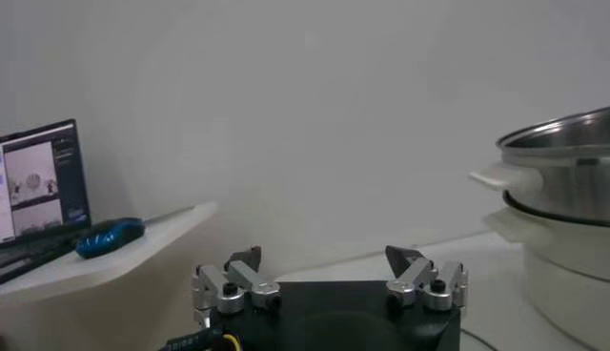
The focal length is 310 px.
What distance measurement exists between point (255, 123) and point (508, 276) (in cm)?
54.4

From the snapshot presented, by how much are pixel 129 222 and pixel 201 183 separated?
0.956ft

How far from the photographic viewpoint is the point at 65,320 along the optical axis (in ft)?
2.743

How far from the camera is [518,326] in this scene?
1.245ft

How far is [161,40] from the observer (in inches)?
26.72

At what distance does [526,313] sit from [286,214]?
1.515 feet

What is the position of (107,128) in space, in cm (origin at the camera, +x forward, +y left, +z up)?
(72.6, 47.0, 11.7)

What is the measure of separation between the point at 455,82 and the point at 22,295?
0.734 metres

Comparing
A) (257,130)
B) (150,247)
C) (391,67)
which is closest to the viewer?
(150,247)

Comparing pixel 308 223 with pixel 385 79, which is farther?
pixel 308 223

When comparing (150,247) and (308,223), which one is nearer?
(150,247)

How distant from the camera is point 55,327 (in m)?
0.844

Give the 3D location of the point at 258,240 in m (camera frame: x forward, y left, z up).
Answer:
(0.726, 0.114, -0.144)

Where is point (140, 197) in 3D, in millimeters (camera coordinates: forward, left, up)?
(744, 400, -46)

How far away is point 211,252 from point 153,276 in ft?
0.559

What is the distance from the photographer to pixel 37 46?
28.13 inches

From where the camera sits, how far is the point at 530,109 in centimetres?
61.7

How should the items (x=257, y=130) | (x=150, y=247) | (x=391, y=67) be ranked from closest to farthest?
1. (x=150, y=247)
2. (x=391, y=67)
3. (x=257, y=130)

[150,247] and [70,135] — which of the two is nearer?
[150,247]

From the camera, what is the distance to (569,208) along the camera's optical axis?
29.3cm

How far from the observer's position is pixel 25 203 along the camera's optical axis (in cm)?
64.5

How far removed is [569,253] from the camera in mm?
306

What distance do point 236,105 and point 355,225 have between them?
36.9 centimetres
